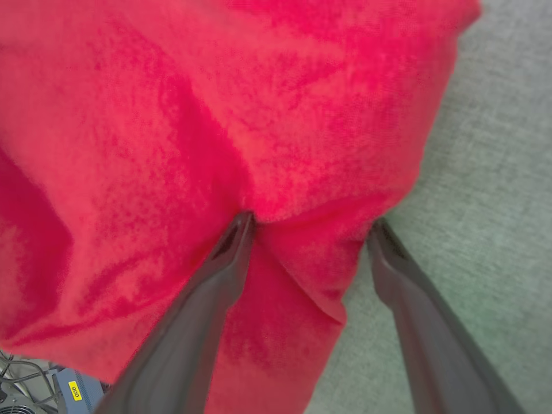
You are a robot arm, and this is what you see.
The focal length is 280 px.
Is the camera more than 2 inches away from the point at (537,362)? Yes
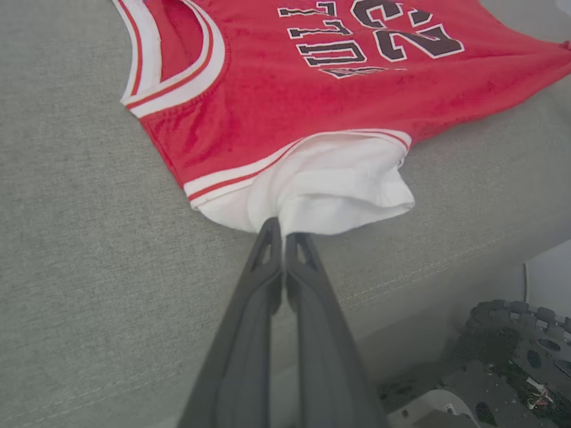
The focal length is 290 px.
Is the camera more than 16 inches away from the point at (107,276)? No
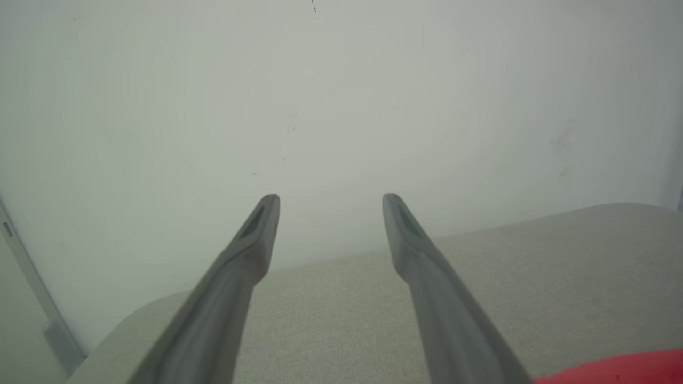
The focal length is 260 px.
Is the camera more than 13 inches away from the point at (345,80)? Yes
